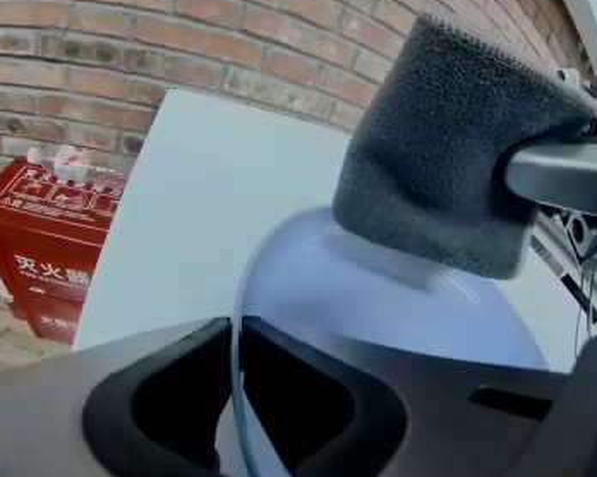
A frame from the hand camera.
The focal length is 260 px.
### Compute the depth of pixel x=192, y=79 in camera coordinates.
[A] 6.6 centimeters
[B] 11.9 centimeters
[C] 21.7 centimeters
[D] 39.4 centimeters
[D] 39.4 centimeters

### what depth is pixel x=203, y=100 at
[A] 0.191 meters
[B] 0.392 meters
[B] 0.392 meters

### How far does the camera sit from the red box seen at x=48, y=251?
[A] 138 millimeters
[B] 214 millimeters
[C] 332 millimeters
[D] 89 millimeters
[C] 332 millimeters

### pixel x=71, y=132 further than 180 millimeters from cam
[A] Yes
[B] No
[A] Yes

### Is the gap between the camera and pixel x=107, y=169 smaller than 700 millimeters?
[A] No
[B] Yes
[B] Yes

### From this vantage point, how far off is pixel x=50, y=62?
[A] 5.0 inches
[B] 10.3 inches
[B] 10.3 inches

